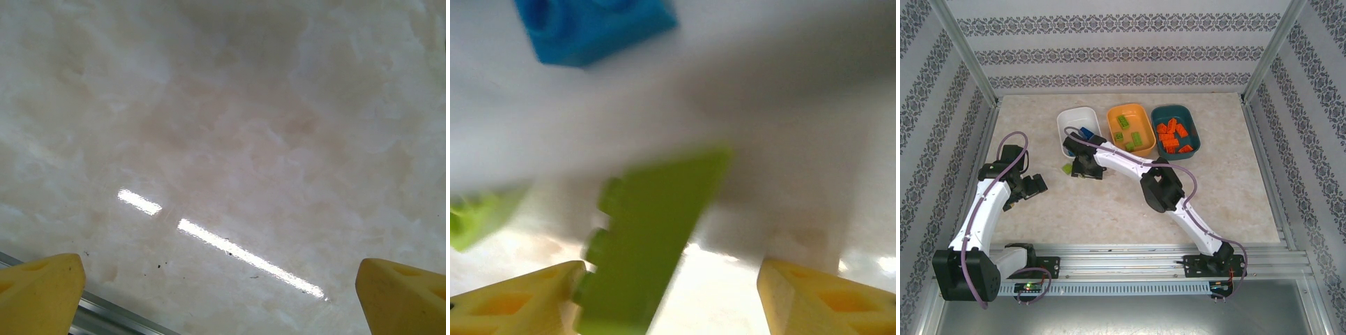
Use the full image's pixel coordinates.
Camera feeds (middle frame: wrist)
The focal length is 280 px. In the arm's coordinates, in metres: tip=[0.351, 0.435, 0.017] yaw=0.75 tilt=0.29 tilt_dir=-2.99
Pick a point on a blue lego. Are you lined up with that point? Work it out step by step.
Blue lego: pixel (593, 28)
Going straight down, the gripper lands at: (674, 274)
Gap right in the picture ≈ -0.015 m
Gap up in the picture ≈ 0.074 m
Picture right, in the arm's axes = (cos(yaw), sin(yaw)) = (cos(0.75), sin(0.75)) = (0.732, 0.682)
Picture up, in the arm's axes = (-sin(yaw), cos(yaw)) = (-0.682, 0.732)
Move = gap right * picture right + gap up * picture up = -0.015 * (0.732, 0.682) + 0.074 * (-0.682, 0.732) = (-0.061, 0.044) m
Target = tip + move = (0.351, 0.435) + (-0.061, 0.044) = (0.290, 0.479) m
Distance to move = sqrt((-0.061)^2 + 0.044^2) = 0.075 m
Lined up (within 0.02 m)? 0.075 >= 0.02, so no
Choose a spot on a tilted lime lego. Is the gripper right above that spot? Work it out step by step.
Tilted lime lego: pixel (652, 237)
Going straight down, the gripper lands at: (674, 274)
Gap right in the picture ≈ -0.003 m
Gap up in the picture ≈ 0.022 m
Picture right, in the arm's axes = (cos(yaw), sin(yaw)) = (cos(0.75), sin(0.75)) = (0.732, 0.682)
Picture up, in the arm's axes = (-sin(yaw), cos(yaw)) = (-0.682, 0.732)
Move = gap right * picture right + gap up * picture up = -0.003 * (0.732, 0.682) + 0.022 * (-0.682, 0.732) = (-0.017, 0.014) m
Target = tip + move = (0.351, 0.435) + (-0.017, 0.014) = (0.334, 0.449) m
Distance to move = sqrt((-0.017)^2 + 0.014^2) = 0.022 m
Lined up (within 0.02 m)? 0.022 >= 0.02, so no
